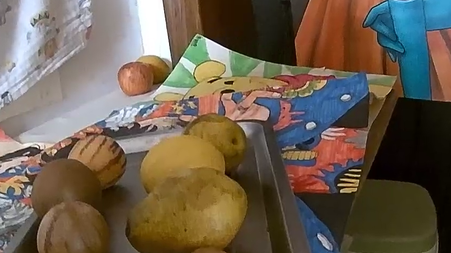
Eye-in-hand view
Question: For someone facing the camera, would it be right to tell them the large yellow-green fruit at x=194, y=209 is on their right compared to the striped round fruit at x=98, y=153?
Answer: No

Question: If I drag the striped round fruit at x=98, y=153 straight away from the large yellow-green fruit at x=194, y=209, which way does it move in the image, right or left?
Answer: Left

